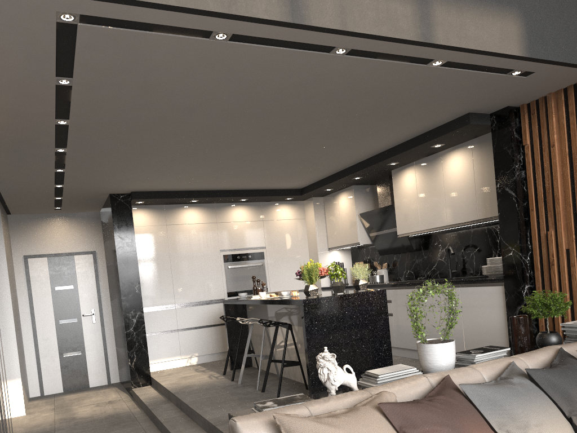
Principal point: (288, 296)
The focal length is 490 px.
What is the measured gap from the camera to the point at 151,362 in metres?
6.83

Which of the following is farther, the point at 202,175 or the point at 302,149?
the point at 202,175

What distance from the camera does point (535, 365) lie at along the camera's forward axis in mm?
2626

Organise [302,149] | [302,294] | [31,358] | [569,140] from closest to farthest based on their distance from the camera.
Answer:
[569,140], [302,149], [302,294], [31,358]

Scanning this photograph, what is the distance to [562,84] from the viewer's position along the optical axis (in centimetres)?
389

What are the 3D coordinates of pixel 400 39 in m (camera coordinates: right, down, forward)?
(0.64, -1.47, 2.82)

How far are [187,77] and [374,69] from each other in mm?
1204

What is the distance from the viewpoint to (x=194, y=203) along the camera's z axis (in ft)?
23.3

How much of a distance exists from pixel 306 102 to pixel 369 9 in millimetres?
1030

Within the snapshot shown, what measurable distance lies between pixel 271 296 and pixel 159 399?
177 cm

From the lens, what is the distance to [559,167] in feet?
13.4

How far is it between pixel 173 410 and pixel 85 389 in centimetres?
291

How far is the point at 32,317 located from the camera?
7.14 metres

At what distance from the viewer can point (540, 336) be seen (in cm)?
324

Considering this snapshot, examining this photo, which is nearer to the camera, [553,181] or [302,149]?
[553,181]

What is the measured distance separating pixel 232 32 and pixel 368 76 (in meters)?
1.13

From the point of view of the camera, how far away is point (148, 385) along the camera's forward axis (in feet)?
21.3

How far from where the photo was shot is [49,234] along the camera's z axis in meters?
7.26

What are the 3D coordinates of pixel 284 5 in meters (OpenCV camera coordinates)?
(-0.02, -1.48, 2.50)

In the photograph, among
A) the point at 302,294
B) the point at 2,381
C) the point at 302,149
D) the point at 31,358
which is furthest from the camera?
the point at 31,358

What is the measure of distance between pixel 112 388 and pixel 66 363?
799 millimetres

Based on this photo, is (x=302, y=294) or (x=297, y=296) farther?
(x=302, y=294)

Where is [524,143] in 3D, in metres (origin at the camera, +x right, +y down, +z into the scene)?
(2.06, -1.34, 4.31)
